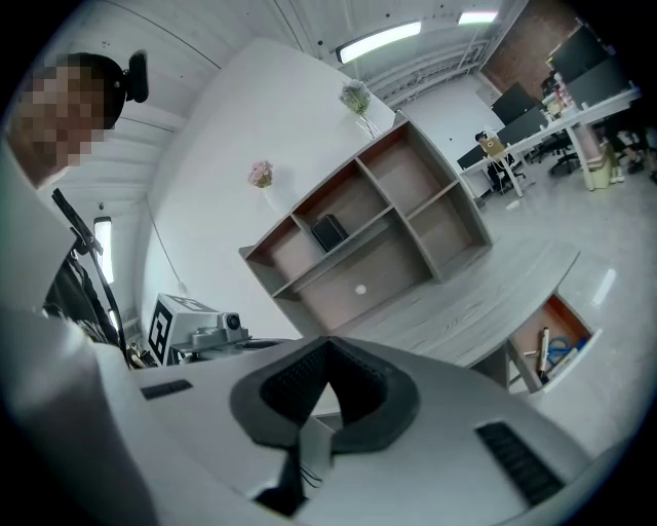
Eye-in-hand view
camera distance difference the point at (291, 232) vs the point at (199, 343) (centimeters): 58
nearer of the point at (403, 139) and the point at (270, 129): point at (403, 139)
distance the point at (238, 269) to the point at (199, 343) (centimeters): 86
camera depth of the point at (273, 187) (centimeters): 60
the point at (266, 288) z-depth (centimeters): 65
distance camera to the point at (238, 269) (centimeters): 86
